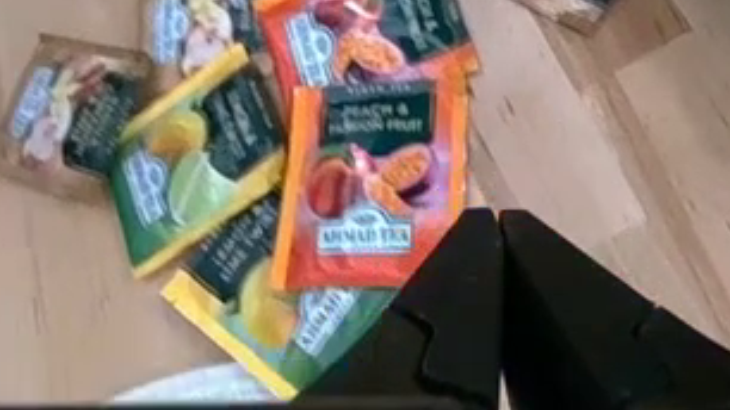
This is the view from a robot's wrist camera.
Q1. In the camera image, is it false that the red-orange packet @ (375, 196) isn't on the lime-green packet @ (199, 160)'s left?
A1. No

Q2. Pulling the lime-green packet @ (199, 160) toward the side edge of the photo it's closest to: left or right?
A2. Left

